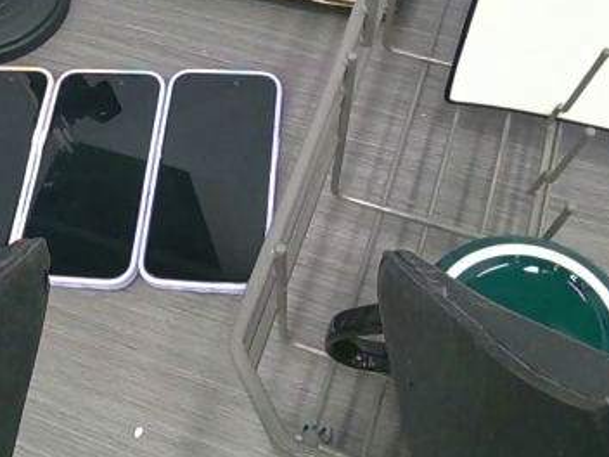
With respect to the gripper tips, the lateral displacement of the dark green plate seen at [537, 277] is 12.1 centimeters right.
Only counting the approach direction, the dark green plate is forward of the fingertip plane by 5.4 centimeters.
